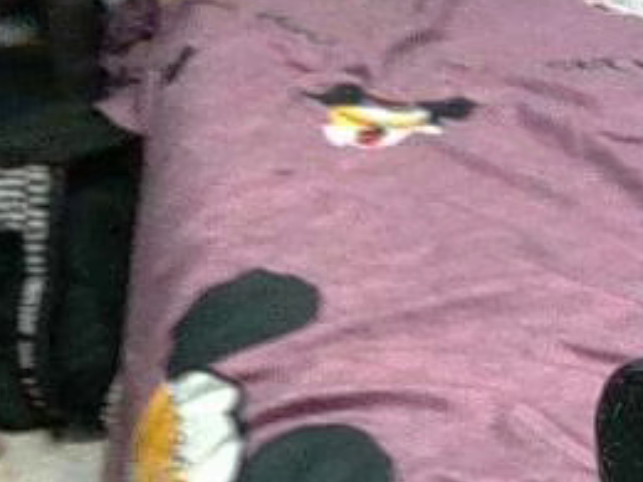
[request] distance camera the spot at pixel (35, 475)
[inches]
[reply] ~42.7 inches
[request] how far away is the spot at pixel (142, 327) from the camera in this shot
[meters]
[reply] ~0.659 meters
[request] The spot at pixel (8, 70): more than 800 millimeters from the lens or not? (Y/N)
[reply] Y
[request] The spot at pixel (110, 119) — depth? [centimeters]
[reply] ~117.2 centimeters
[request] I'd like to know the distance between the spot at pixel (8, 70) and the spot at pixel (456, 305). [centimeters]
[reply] ~80.3 centimeters
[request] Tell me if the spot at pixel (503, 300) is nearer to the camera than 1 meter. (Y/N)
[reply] Y
